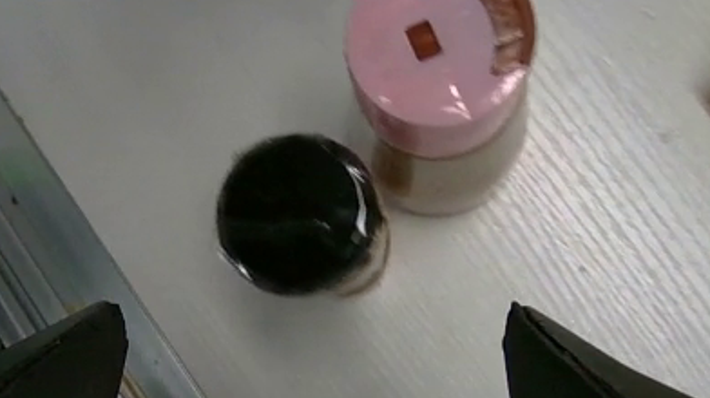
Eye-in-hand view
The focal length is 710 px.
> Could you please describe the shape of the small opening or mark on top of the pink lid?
It is roughly square.
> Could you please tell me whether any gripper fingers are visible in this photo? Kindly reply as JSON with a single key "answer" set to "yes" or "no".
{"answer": "yes"}
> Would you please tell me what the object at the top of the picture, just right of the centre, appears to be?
It appears to be a small jar or bottle with a pink top.
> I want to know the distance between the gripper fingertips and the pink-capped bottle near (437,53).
3 inches.
